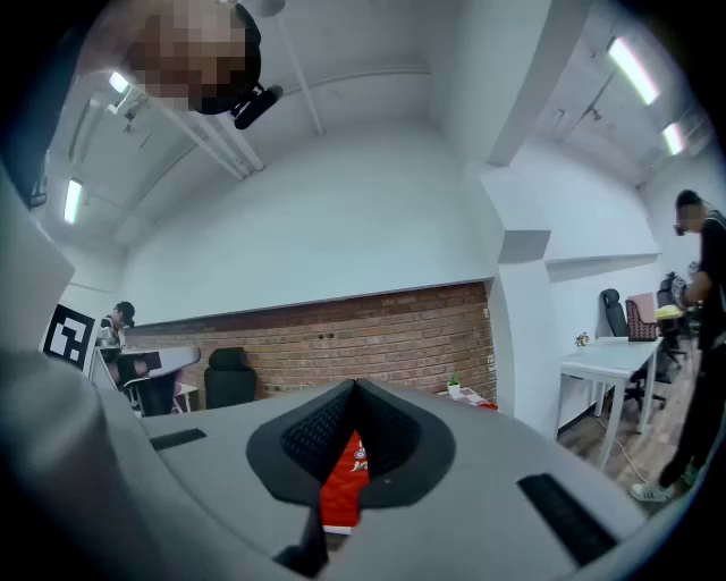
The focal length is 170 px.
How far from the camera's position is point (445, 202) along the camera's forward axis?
1014mm

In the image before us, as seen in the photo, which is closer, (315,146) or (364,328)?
(364,328)

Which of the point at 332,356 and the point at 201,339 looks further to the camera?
the point at 201,339

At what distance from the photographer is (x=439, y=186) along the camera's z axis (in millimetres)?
1038

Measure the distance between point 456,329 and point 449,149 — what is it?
1.463 metres

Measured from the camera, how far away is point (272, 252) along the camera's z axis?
112.1 cm

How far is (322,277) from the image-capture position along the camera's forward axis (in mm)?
1034

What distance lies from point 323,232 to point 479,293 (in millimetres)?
1123

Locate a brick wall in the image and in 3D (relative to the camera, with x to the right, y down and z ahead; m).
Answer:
(374, 329), at (0.111, 0.215, 1.076)

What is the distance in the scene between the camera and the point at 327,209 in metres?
1.117

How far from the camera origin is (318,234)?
1.092 meters

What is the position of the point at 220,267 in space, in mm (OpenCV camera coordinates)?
(-1123, -237, 1184)

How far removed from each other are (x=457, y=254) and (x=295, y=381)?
1.352 metres

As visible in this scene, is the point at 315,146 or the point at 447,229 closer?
the point at 447,229

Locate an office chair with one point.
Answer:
(617, 313)

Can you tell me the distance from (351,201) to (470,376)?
141.8cm

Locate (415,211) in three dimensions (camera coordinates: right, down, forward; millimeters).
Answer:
(382, -554, 1028)

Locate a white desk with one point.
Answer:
(606, 361)

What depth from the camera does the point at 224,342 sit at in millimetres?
1221

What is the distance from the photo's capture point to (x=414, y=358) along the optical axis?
3.318 feet
